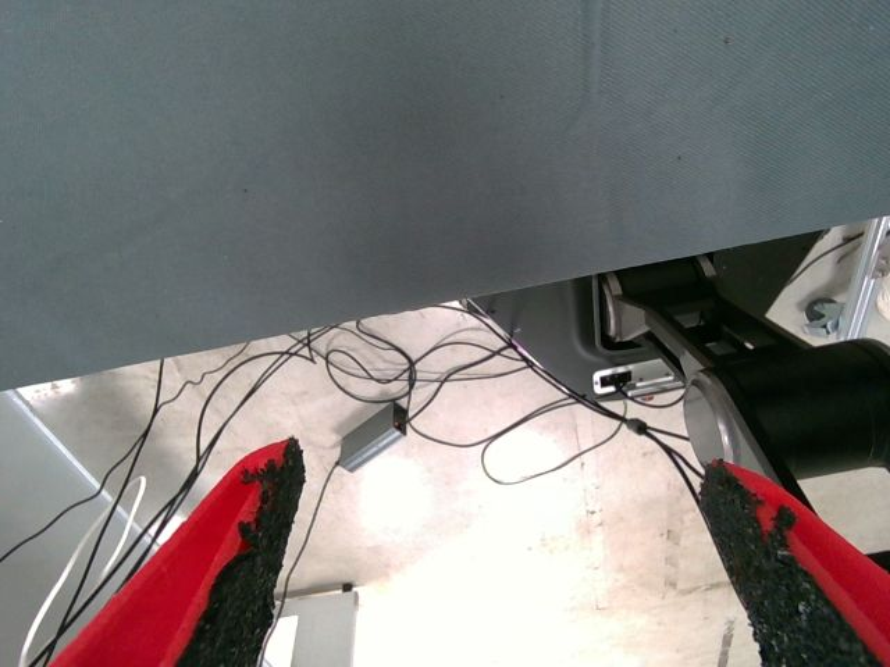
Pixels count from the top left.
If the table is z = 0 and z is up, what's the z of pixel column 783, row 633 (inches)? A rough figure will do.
6
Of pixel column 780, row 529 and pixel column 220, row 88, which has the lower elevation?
pixel column 220, row 88
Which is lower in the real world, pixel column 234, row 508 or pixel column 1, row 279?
pixel column 1, row 279
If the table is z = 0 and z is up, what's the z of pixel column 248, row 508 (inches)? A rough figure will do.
6
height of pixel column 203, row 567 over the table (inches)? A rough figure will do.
6
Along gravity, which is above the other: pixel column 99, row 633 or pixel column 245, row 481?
pixel column 99, row 633
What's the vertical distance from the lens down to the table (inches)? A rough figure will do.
8
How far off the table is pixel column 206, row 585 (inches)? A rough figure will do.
6
